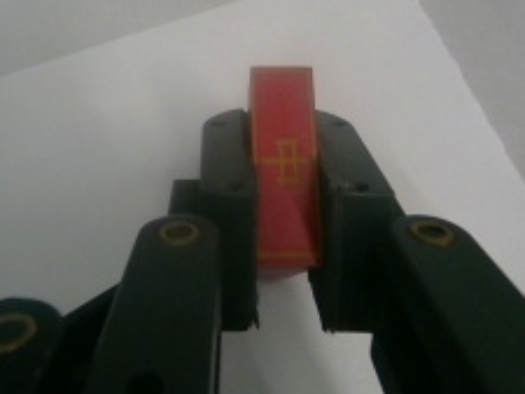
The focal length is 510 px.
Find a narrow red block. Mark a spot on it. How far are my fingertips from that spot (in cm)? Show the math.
Where the fingertips would meet: pixel (267, 154), depth ≈ 11.2 cm
Narrow red block: pixel (285, 166), depth ≈ 8.8 cm
Forward = object depth − fingertip depth = 8.8 − 11.2 = -2.4 cm
Right of the fingertips ≈ 0.1 cm
Down from the fingertips ≈ 0.1 cm
Distance = √(forward² + right² + down²) = √((-2.4)² + 0.1² + 0.1²) = 2.4 cm
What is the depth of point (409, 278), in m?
0.064
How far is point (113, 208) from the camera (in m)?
0.121
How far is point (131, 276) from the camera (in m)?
0.062
